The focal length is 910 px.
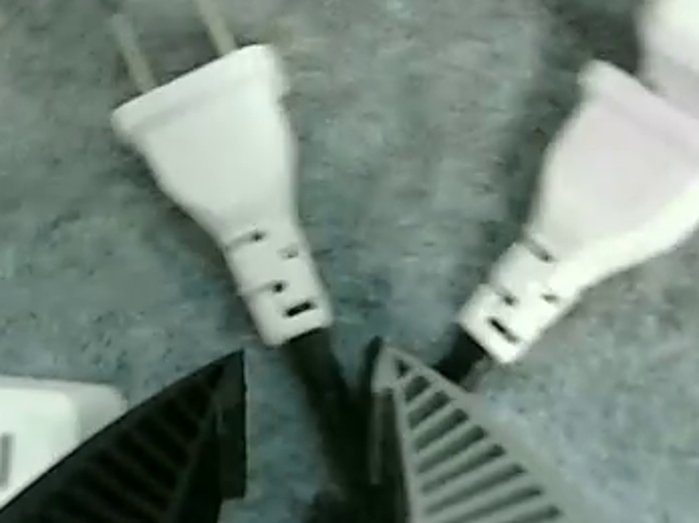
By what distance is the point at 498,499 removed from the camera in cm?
9.9

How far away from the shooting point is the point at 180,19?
0.166 meters

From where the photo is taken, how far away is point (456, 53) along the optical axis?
16.3cm

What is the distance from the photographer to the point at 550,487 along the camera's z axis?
0.101m

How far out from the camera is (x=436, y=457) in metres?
0.104

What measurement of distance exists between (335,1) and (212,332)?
65 millimetres

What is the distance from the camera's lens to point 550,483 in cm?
10.2

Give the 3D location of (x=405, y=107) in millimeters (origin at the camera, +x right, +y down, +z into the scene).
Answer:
(10, -28, 164)

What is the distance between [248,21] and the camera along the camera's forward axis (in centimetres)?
16.5

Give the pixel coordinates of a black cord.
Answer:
(335,447)

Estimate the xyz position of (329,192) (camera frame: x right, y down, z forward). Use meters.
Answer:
(-0.004, -0.013, 0.165)

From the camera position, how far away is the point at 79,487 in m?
0.098

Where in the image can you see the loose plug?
(214, 153)
